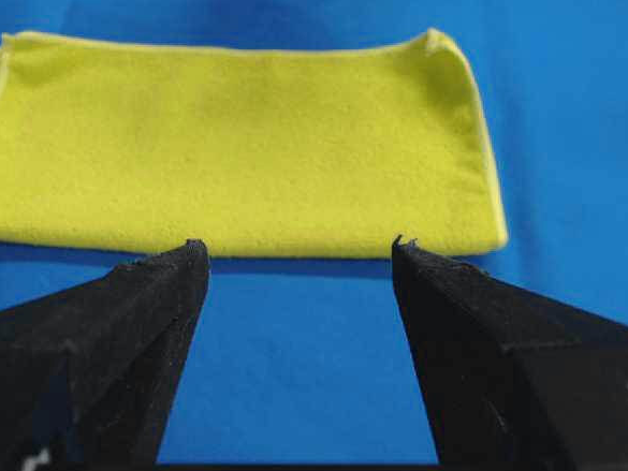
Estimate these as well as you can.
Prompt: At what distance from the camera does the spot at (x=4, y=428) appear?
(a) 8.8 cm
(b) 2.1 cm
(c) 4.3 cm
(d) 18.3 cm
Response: (a) 8.8 cm

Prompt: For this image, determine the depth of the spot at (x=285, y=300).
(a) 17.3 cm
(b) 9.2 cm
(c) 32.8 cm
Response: (c) 32.8 cm

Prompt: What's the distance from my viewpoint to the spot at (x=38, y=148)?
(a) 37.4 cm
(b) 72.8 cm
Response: (a) 37.4 cm

